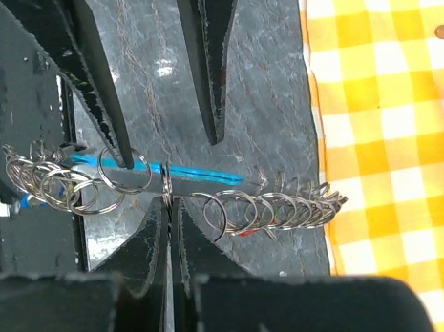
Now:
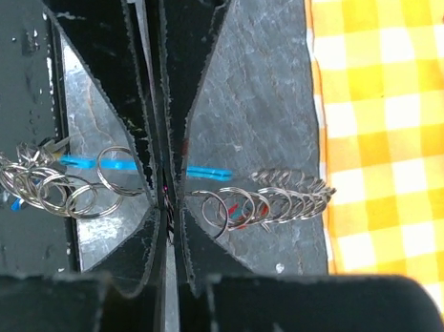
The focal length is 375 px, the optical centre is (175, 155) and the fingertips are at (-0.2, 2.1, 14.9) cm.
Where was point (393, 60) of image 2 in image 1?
[388, 72]
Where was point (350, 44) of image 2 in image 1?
[345, 58]
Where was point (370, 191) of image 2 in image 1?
[369, 199]
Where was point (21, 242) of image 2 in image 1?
[32, 252]
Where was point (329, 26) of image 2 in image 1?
[325, 41]
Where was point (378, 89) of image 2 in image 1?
[374, 100]
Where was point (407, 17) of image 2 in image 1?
[399, 31]
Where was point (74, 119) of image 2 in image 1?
[82, 133]
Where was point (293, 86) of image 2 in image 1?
[291, 98]
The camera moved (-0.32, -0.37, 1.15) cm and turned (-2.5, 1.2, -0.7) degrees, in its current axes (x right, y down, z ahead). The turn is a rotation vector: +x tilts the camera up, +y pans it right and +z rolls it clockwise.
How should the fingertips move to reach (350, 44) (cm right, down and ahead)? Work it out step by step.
Same point in image 1: (345, 58)
Lens distortion: small
With the camera's turn undone = (345, 58) rotated by (2.5, -1.2, 0.7) degrees = (339, 43)
Disparity in x = 339 - 350 = -11 px
Pixels from centre = 339 - 175 = 164 px
Depth = (focal length * move right - pixels from centre * move ahead) / disparity = (375 * (-0.32) - 164 * 1.15) / (-11) = (-120 - 188.6) / (-11) = -308.6 / (-11) = 28.1 cm
Right of the camera ~ 13.3 cm
Down from the camera ~ -8.4 cm
Offset = (right, down, depth) - fingertips = (13.3, -8.4, 28.1) - (-0.2, 2.1, 14.9) = (13.5, -10.5, 13.2) cm
Between the fingers? no
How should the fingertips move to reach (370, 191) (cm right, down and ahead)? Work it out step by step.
Same point in image 1: (369, 199)
Lens distortion: small
With the camera's turn undone = (369, 199) rotated by (2.5, -1.2, 0.7) degrees = (358, 184)
Disparity in x = 358 - 370 = -12 px
Pixels from centre = 358 - 175 = 183 px
Depth = (focal length * move right - pixels from centre * move ahead) / disparity = (375 * (-0.32) - 183 * 1.15) / (-12) = (-120 - 210.45) / (-12) = -330.45 / (-12) = 27.5 cm
Right of the camera = (x - centre x) * depth / focal length = (370 - 175) * 27.5 / 375 = 14.3 cm
Down from the camera = (y - centre y) * depth / focal length = (191 - 155) * 27.5 / 375 = 2.6 cm
Offset = (right, down, depth) - fingertips = (14.3, 2.6, 27.5) - (-0.2, 2.1, 14.9) = (14.5, 0.5, 12.6) cm
Between the fingers? no
